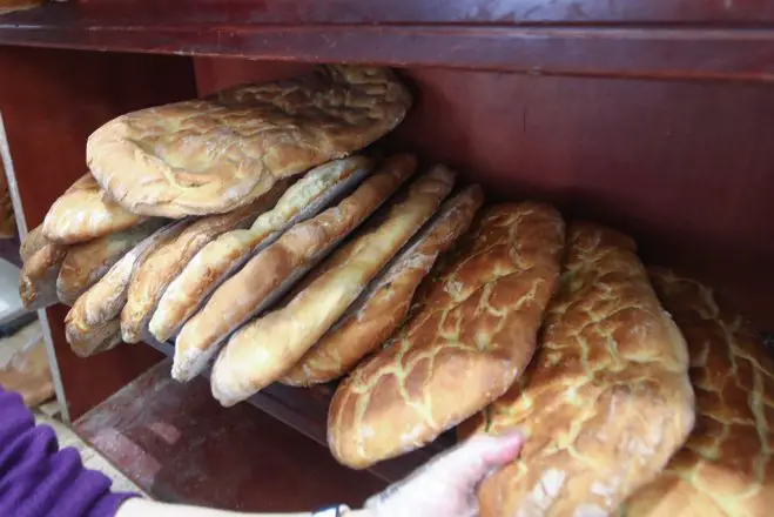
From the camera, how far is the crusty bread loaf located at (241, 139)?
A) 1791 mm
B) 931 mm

B

